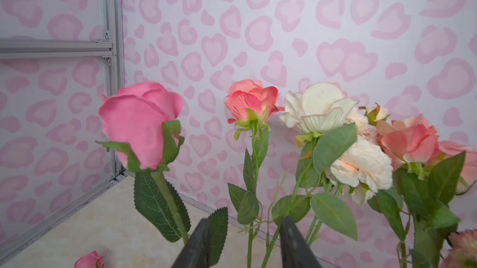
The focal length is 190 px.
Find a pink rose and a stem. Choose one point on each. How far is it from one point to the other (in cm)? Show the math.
Pink rose: at (249, 95), depth ≈ 25.9 cm
Stem: at (266, 258), depth ≈ 21.2 cm
Offset in the image plane ≈ 17.4 cm
Depth offset = 25.9 − 21.2 = 4.7 cm
Total distance = √(offset in the image plane² + depth offset²) = √(17.4² + 4.7²) = 18.0 cm
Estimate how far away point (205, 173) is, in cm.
61.0
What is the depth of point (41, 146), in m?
0.472
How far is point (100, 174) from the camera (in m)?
0.653
